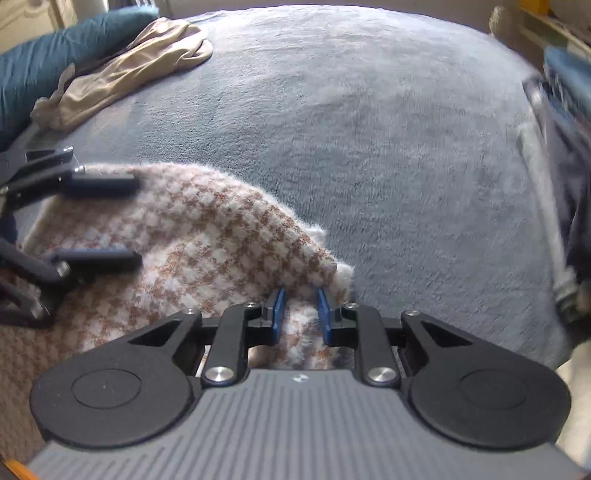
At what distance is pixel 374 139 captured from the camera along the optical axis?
0.302 meters

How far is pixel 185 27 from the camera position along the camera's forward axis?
55.3cm

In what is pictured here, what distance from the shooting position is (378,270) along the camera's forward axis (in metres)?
0.211

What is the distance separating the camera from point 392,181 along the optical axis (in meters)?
0.267

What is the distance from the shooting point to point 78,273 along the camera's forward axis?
0.447 ft

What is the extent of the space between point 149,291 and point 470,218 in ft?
0.916

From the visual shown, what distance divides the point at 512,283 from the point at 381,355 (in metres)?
0.217

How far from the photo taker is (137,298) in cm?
14.0

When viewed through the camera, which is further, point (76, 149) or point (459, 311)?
point (76, 149)

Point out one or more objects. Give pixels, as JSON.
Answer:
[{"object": "teal pillow", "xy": [55, 48]}, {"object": "beige garment", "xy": [140, 63]}]

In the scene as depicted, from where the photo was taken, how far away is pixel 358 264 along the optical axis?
0.215m

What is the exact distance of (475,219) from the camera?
0.238 metres

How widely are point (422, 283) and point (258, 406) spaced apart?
0.605ft

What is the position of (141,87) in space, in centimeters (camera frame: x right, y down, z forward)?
(-32.9, -30.4, 43.9)

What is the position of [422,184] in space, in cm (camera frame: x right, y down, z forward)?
(12.5, -5.3, 26.4)

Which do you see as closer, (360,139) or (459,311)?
(459,311)

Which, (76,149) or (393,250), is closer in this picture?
(393,250)

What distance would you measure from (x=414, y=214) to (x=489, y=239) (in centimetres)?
8.3
